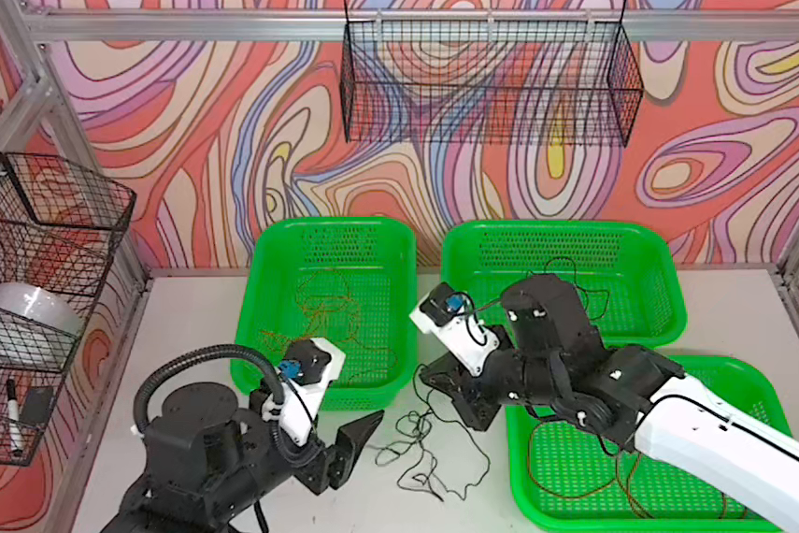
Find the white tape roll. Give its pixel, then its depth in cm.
(18, 317), 70.7 cm
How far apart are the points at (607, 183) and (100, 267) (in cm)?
79.6
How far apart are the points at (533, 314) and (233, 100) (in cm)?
66.9
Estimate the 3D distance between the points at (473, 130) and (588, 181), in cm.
22.1
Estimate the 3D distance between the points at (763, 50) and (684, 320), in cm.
40.5
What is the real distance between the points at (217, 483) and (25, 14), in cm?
73.2
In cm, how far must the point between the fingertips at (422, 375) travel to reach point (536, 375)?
17.3
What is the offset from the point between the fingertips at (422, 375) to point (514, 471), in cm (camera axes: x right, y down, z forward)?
11.5, 12.9, 9.7
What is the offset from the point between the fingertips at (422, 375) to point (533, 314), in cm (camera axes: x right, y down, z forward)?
10.1, -6.3, -17.5
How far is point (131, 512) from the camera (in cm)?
52.7
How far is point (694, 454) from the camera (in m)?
0.537
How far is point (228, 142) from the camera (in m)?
1.082
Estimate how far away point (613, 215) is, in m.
1.217
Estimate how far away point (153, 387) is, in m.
0.476
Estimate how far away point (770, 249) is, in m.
1.277
